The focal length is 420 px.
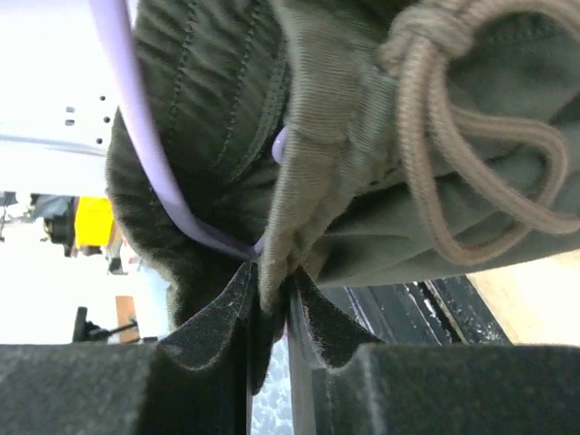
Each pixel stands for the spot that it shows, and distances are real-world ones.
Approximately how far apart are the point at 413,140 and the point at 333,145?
0.066 feet

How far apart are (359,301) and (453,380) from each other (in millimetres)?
328

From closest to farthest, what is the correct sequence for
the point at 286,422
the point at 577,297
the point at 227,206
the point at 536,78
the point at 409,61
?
the point at 409,61 < the point at 536,78 < the point at 227,206 < the point at 577,297 < the point at 286,422

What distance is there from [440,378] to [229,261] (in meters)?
0.12

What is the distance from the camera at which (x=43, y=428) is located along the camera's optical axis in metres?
0.03

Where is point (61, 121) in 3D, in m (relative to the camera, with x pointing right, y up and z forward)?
(-0.184, 0.077, 0.332)

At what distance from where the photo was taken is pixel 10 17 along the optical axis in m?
0.50

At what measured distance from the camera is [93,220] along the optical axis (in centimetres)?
108.5

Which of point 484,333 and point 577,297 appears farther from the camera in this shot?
point 484,333

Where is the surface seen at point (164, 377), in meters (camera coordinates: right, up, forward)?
(-0.012, -0.015, 0.038)

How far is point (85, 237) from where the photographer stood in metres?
1.11

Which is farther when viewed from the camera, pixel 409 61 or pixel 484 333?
pixel 484 333

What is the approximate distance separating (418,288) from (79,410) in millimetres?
303

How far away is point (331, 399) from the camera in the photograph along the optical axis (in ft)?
0.16

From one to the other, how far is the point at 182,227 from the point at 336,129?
5.9 centimetres

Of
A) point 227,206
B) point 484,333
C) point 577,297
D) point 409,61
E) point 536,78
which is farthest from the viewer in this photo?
point 484,333

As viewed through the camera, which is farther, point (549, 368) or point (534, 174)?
point (534, 174)

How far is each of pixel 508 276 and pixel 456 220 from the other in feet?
0.51

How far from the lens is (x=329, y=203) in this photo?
0.398ft

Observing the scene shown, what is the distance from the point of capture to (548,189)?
0.429 feet

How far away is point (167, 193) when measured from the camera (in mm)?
123

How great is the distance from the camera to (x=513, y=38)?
12.6cm

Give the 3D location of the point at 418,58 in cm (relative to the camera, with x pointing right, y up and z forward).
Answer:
(3.1, 3.8, 10.2)
